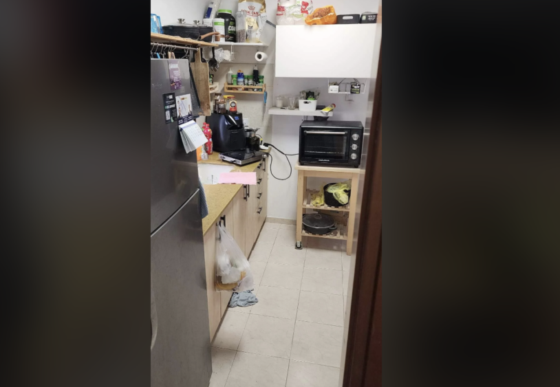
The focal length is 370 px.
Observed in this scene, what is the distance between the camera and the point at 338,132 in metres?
2.98

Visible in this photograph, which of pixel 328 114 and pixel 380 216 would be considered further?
pixel 328 114

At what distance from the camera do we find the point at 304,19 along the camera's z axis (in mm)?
3011

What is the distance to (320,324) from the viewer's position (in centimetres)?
235

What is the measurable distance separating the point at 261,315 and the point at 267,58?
7.44ft

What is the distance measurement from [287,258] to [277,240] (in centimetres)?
32

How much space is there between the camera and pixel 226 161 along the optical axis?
2.98 meters

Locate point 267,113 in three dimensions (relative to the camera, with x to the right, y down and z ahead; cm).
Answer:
(-12, -77, 349)

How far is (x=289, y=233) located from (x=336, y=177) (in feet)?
2.63

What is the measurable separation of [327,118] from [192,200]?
208cm

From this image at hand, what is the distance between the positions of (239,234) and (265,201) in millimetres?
1035

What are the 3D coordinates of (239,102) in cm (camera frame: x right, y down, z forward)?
(-39, -89, 353)

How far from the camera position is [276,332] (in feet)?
7.41

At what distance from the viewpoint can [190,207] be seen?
58.4 inches

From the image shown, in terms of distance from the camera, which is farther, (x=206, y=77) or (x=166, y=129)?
(x=206, y=77)

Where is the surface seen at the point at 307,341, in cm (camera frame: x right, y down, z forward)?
(16, 86, 219)

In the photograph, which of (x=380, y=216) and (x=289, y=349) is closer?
(x=380, y=216)

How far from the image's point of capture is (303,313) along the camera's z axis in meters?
2.45

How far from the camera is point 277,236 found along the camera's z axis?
11.6ft

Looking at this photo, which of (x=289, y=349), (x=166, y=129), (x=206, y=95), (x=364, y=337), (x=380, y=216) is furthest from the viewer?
(x=206, y=95)

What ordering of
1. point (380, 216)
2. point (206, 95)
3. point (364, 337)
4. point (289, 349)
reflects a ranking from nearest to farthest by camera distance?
point (380, 216) → point (364, 337) → point (289, 349) → point (206, 95)

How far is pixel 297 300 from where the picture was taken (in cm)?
258

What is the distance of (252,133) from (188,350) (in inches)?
84.5
